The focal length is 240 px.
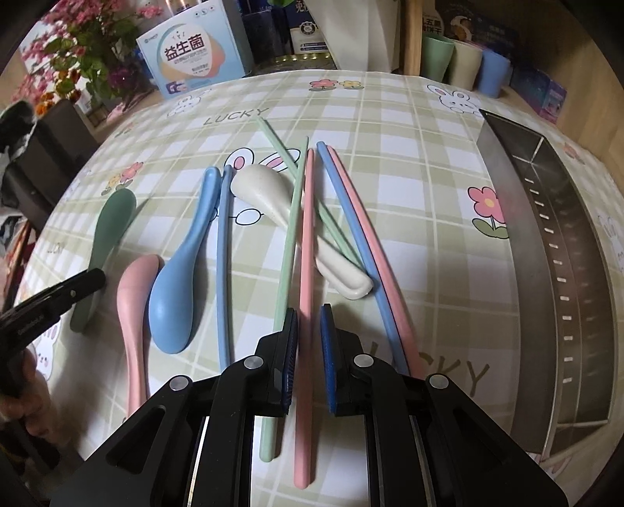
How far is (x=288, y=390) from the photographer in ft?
0.224

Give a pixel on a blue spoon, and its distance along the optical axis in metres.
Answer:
(178,281), 0.135 metres

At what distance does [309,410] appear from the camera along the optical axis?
101mm

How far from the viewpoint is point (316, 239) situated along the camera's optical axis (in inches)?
5.75

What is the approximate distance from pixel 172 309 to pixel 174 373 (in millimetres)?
41

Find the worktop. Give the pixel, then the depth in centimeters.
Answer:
(410,187), 16.6 centimeters

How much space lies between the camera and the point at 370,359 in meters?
0.076

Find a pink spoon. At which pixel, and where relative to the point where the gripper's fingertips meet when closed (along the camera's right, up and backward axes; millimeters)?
[135,304], offset (-118, 5, -2)

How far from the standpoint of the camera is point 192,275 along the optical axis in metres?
0.144

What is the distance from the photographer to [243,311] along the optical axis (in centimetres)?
13.6

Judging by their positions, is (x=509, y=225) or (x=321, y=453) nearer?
(x=321, y=453)

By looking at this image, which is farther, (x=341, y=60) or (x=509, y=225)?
(x=341, y=60)

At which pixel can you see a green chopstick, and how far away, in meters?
(287, 250), 0.146 meters

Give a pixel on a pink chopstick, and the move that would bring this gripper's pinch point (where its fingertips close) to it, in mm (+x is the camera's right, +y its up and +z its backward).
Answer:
(306, 250), offset (-2, 42, -13)

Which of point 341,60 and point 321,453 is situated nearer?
point 321,453

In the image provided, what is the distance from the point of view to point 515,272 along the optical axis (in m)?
0.121

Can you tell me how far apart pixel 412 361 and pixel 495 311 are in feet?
0.216

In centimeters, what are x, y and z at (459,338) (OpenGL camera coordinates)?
(8.5, -4.4, -11.0)

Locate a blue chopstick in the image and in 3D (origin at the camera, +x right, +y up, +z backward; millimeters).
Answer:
(223, 265), at (-54, -4, -150)

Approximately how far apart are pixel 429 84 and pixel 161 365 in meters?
0.474

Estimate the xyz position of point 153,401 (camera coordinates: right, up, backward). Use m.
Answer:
(-0.047, -0.043, -0.052)

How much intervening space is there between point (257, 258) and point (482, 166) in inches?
8.51

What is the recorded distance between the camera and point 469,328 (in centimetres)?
11.2
